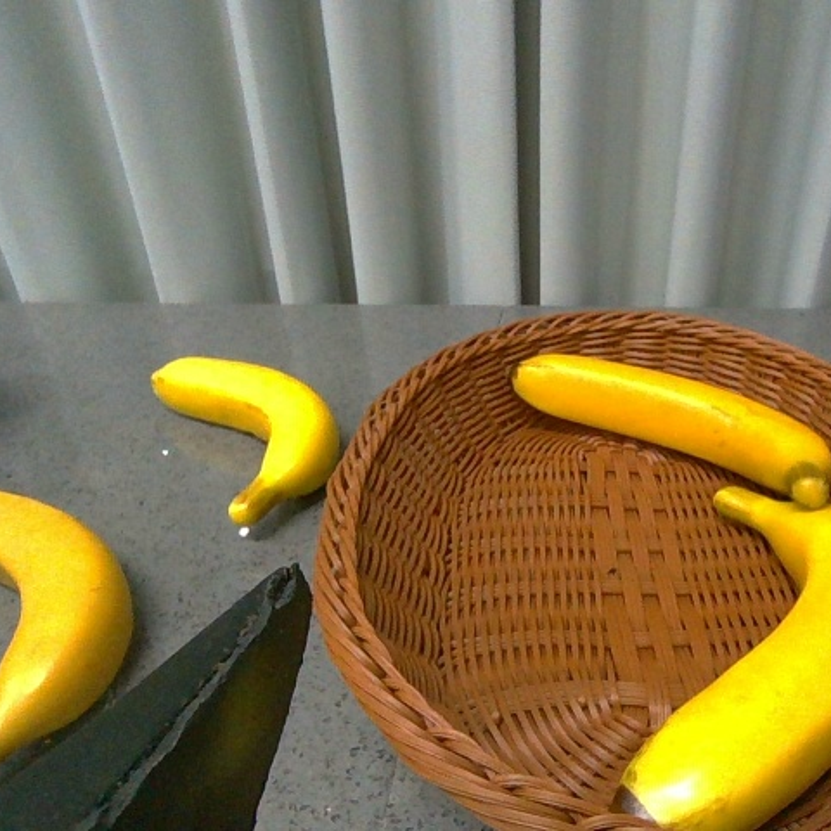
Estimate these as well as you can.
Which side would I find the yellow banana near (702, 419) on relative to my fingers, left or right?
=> right
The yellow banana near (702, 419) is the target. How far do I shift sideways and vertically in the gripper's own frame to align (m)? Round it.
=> right 0.09 and down 0.11
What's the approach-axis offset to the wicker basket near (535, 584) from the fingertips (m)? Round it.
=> 0.16
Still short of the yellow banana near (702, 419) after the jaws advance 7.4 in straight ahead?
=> Yep.
